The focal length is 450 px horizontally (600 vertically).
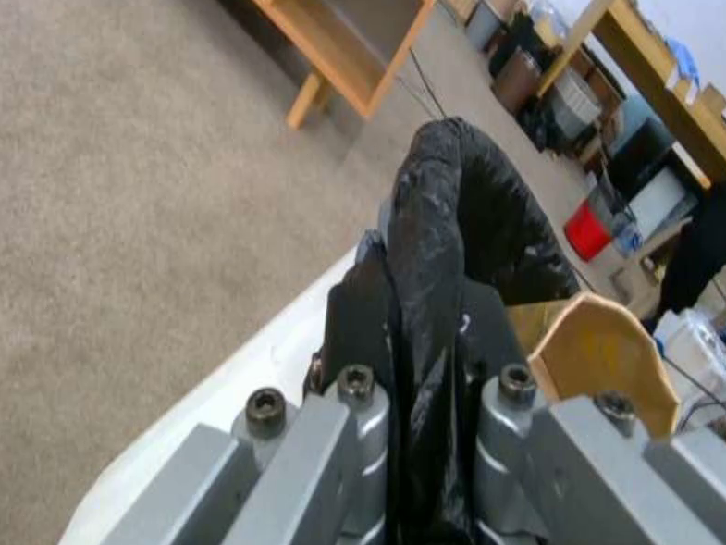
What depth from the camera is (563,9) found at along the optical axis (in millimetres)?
3545

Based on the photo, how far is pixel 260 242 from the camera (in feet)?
2.79

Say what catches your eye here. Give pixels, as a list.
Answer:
- folded black liner (426,316)

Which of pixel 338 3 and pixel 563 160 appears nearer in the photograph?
pixel 338 3

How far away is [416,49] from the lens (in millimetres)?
2223

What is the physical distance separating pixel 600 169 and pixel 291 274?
321.3 cm

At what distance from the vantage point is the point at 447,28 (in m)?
2.97

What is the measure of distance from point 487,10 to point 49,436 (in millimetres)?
3330

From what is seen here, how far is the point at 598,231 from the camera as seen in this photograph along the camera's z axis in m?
2.10

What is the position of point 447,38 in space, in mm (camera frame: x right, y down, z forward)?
(527, -1092, 2806)

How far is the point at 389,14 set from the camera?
1230 millimetres

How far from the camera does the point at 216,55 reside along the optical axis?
1075 millimetres

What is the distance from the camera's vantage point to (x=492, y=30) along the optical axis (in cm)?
320.3

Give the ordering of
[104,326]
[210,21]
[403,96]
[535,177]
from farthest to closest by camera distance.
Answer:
[535,177] → [403,96] → [210,21] → [104,326]

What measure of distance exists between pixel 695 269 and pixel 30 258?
2.20 m

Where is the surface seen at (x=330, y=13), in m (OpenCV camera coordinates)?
(-0.086, -0.529, 1.231)

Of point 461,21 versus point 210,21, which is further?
point 461,21

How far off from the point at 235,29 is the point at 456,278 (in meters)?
1.24
